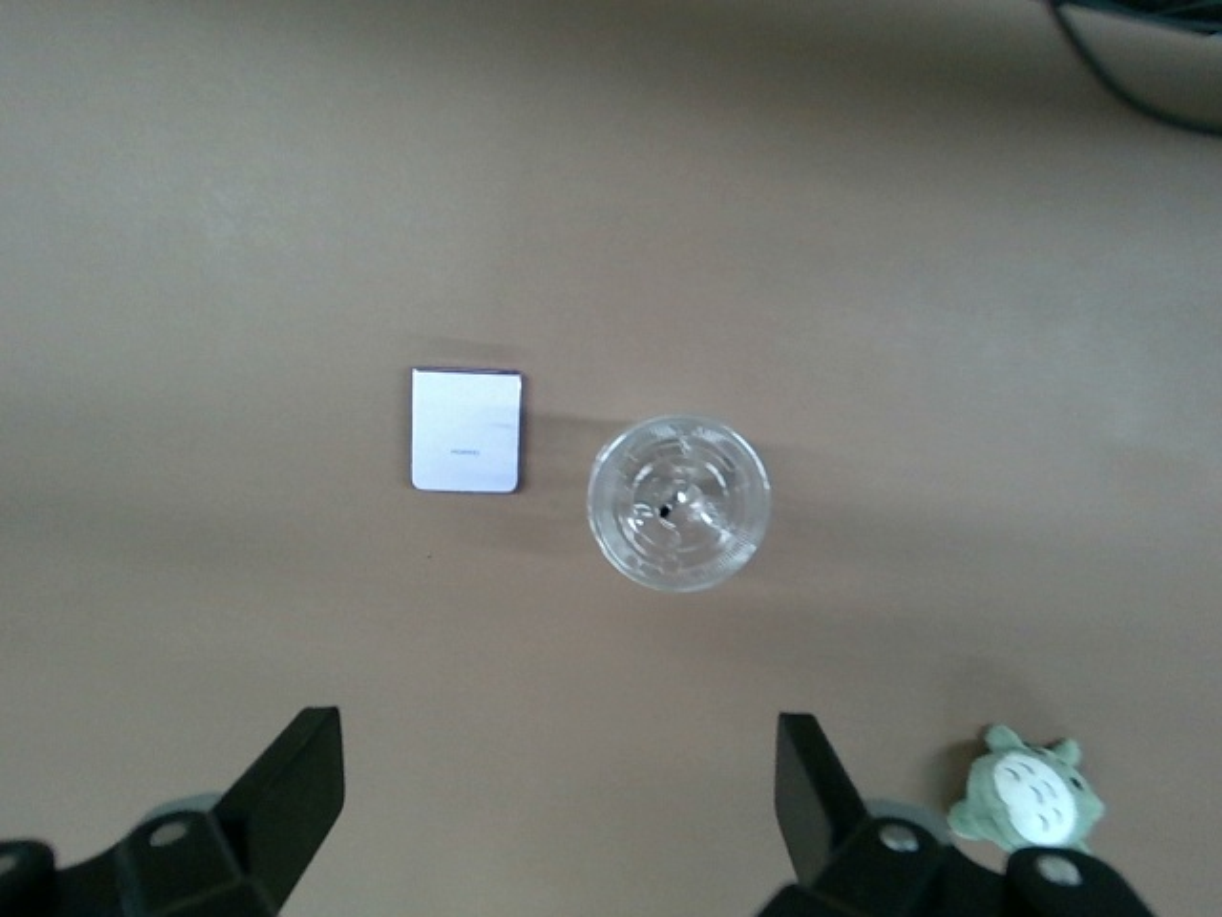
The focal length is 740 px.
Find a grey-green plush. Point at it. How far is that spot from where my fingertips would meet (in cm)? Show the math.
Where the fingertips would meet: pixel (567, 730), depth ≈ 16.4 cm
Grey-green plush: pixel (1032, 788), depth ≈ 53.9 cm
Ahead = object depth - fingertip depth = 53.9 - 16.4 = 37.5 cm
Right of the fingertips ≈ 31.7 cm
Down from the fingertips ≈ 18.1 cm
Straight-line distance = √(ahead² + right² + down²) = √(37.5² + 31.7² + 18.1²) = 52.3 cm
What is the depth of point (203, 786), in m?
0.569
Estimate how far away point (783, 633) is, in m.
0.570
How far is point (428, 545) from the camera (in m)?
0.549
